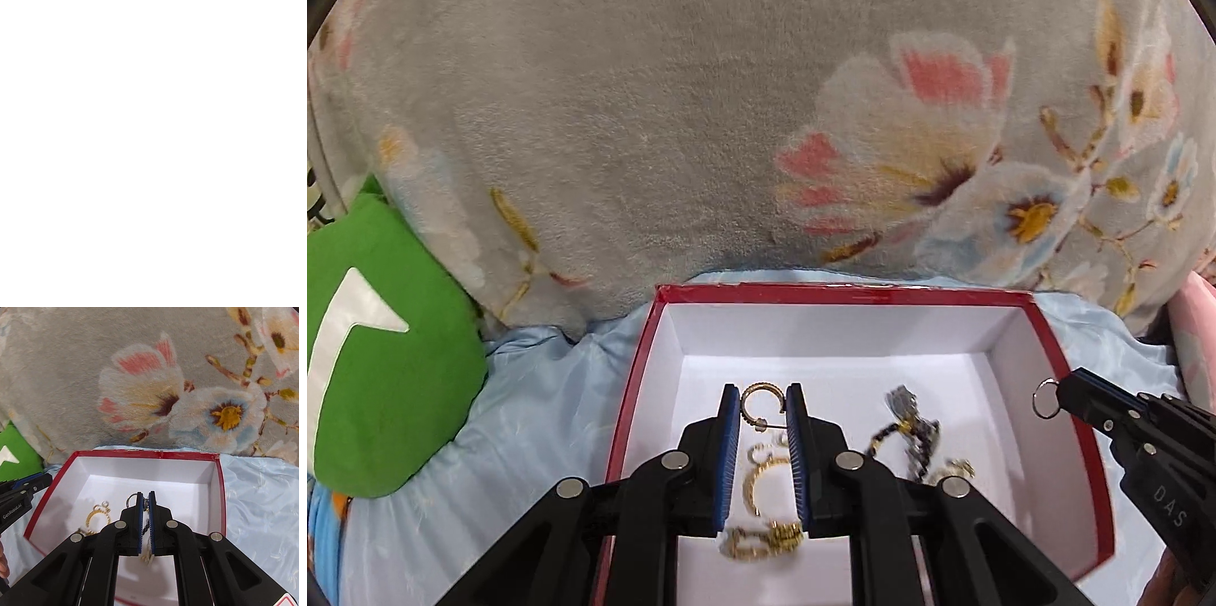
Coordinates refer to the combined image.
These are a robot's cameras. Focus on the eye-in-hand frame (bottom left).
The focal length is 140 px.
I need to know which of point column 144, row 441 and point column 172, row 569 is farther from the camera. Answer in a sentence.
Point column 144, row 441 is the farther one.
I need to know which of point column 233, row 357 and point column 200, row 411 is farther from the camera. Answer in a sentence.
Point column 200, row 411 is the farther one.
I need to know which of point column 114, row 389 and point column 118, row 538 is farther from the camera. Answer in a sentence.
Point column 114, row 389 is the farther one.
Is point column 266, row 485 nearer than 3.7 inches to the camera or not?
No
